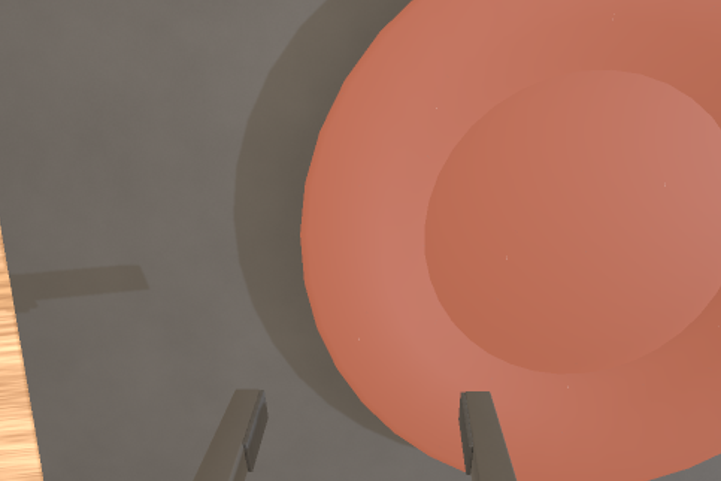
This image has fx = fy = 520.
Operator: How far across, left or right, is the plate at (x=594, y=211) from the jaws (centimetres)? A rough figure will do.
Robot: It comes to 10 centimetres right.
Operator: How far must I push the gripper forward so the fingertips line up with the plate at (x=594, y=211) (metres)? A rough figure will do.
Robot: 0.09 metres more.
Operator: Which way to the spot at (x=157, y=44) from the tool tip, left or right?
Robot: Left, that's it.
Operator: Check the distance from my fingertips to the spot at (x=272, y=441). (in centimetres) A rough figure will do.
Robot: I'd put it at 14 centimetres.
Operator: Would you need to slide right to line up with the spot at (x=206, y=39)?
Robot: no
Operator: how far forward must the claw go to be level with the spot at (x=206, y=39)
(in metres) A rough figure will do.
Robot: Something like 0.11 metres.
